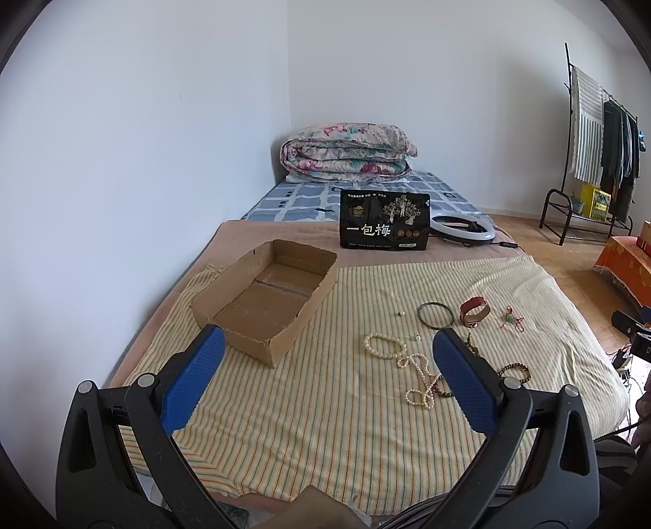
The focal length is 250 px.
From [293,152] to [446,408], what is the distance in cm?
130.1

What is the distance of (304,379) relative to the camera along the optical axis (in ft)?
1.081

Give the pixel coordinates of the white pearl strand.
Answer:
[421, 374]

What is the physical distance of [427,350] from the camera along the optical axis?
36.0cm

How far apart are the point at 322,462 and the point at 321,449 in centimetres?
1.8

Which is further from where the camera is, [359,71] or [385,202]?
[359,71]

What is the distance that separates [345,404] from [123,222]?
49.3cm

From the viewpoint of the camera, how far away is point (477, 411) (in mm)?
62

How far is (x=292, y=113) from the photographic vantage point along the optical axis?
1589mm

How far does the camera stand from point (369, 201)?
2.038 feet

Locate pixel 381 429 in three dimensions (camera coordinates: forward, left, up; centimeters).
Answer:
(25.5, -6.8, -21.5)

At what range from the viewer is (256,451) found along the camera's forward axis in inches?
8.99

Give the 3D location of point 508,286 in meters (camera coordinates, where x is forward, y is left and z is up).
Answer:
(0.476, -0.428, -0.069)

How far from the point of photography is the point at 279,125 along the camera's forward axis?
1.366 m

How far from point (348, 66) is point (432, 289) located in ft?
5.439

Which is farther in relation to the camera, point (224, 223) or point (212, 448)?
point (224, 223)

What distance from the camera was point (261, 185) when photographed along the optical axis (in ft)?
3.740

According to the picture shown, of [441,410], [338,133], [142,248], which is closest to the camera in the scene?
[441,410]

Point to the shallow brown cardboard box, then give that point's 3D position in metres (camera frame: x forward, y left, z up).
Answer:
(266, 293), at (0.488, 0.118, -0.072)
